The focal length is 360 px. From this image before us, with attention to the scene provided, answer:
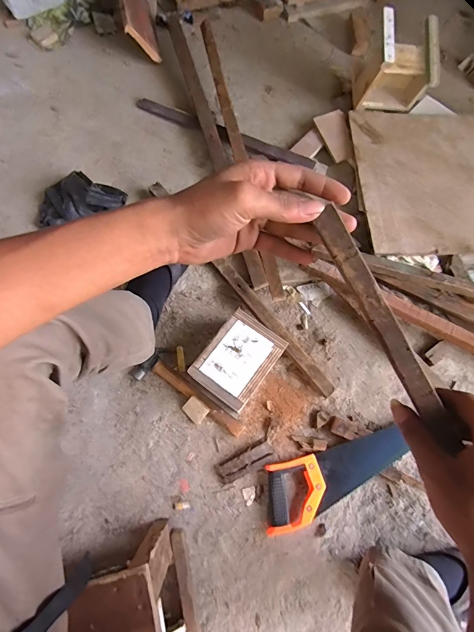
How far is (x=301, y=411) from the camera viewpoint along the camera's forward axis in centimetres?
75.5

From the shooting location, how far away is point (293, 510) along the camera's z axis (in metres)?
0.688

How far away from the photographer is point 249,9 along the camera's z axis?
1052 millimetres

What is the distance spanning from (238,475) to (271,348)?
261mm

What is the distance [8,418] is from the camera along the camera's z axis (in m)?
0.295

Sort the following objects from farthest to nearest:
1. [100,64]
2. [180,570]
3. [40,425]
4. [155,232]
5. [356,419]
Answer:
[100,64]
[356,419]
[180,570]
[40,425]
[155,232]

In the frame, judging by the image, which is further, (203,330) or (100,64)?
(100,64)

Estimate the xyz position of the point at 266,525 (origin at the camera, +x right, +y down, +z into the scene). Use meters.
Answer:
(0.056, 0.401, 0.688)

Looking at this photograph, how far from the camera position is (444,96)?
95.2cm

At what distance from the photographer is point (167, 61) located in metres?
0.943

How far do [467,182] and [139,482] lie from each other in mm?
991

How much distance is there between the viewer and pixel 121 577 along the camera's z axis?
477mm

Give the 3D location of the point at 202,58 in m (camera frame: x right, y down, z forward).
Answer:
(-0.095, -0.699, 0.984)

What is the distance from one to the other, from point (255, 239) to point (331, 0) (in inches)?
43.81

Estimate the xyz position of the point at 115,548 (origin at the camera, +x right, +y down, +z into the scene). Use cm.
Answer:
(-22.5, 43.1, 66.7)

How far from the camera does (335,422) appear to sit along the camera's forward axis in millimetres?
733

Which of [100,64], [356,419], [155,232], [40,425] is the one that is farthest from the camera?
[100,64]

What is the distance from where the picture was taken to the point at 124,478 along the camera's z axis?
2.300ft

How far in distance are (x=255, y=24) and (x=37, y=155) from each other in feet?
2.350

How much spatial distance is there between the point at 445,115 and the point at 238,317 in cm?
76.7

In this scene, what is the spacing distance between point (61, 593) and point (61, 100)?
103.7 cm

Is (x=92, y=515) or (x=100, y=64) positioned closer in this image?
(x=92, y=515)

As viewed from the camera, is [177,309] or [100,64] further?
[100,64]
